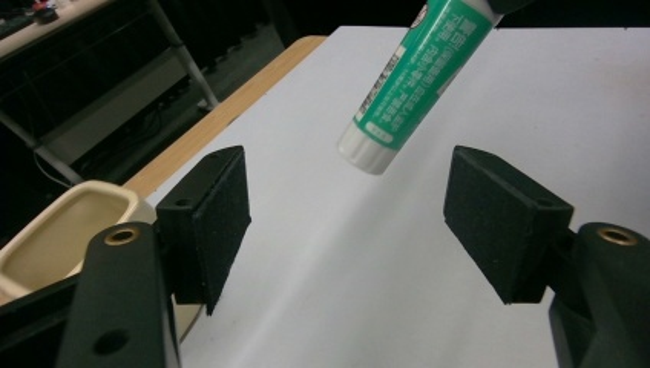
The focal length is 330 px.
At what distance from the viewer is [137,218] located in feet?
0.667

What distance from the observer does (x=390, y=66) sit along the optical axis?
5.00 inches

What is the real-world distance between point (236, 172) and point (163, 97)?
2.297 metres

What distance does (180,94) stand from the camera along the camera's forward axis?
218.3 centimetres

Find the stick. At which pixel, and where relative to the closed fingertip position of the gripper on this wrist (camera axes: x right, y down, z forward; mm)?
[414, 78], offset (23, -40, 9)

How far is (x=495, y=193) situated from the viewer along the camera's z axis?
0.086 meters

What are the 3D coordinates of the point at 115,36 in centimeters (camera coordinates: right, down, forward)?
(-111.9, -79.3, 176.3)

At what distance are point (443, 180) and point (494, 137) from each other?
0.067 meters

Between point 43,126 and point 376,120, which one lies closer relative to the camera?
point 376,120

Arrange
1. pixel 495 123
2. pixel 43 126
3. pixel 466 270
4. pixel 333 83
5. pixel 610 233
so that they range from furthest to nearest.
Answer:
pixel 43 126
pixel 333 83
pixel 495 123
pixel 466 270
pixel 610 233

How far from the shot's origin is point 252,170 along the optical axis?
1.216ft

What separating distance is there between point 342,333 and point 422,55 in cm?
18.2

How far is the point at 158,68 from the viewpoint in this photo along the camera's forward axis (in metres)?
1.627

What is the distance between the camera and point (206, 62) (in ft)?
7.338

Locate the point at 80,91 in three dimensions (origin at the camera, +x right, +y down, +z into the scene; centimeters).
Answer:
(-125.0, -47.6, 168.6)

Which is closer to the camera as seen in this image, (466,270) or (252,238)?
(466,270)

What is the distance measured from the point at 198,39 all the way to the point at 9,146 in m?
1.215

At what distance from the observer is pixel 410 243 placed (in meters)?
0.255
